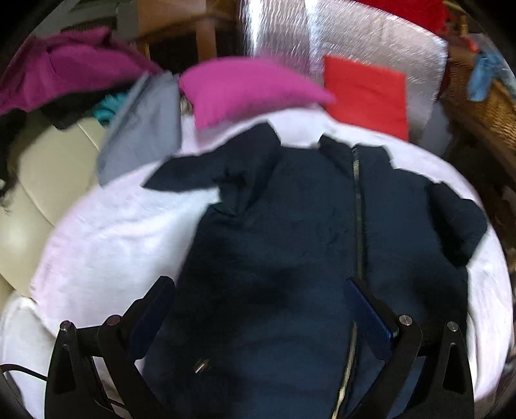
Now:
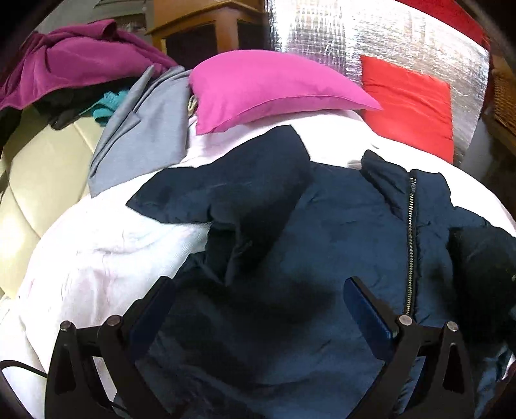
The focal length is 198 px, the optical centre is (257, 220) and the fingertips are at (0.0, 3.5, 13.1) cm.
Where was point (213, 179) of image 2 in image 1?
[213, 161]
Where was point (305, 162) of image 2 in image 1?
[278, 144]
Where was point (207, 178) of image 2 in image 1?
[208, 161]
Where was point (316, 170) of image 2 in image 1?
[285, 150]
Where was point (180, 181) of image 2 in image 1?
[186, 165]
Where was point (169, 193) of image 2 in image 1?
[181, 173]
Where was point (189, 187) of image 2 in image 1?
[195, 168]
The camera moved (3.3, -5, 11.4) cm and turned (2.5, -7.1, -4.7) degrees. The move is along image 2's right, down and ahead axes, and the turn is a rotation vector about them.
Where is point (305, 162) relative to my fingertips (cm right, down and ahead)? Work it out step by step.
In image 1: (278, 144)
Lens distortion: small
With the camera's turn undone = (278, 144) rotated by (-2.5, 7.1, 4.7) degrees = (309, 155)
Parallax in y = 155 - 162 = -7 px, too small to triangulate
Depth by eye ≈ 21.1 cm
Right of the camera ≈ 5.4 cm
Down from the camera ≈ -6.5 cm
From the fingertips = (right, down, depth) - fingertips = (5.4, -6.5, 21.1) - (0.0, 3.5, 13.1) = (5.4, -10.0, 8.0) cm
Would the fingertips close on that exact spot? no
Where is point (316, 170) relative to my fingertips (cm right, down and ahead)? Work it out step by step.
In image 1: (285, 150)
Lens distortion: small
With the camera's turn undone = (285, 150) rotated by (-2.5, 7.1, 4.7) degrees = (315, 161)
Parallax in y = 161 - 170 = -9 px, too small to triangulate
Depth by eye ≈ 27.8 cm
Right of the camera ≈ 8.8 cm
Down from the camera ≈ -7.5 cm
From the fingertips = (right, down, depth) - fingertips = (8.8, -7.5, 27.8) - (0.0, 3.5, 13.1) = (8.8, -11.0, 14.7) cm
Would the fingertips close on that exact spot? no
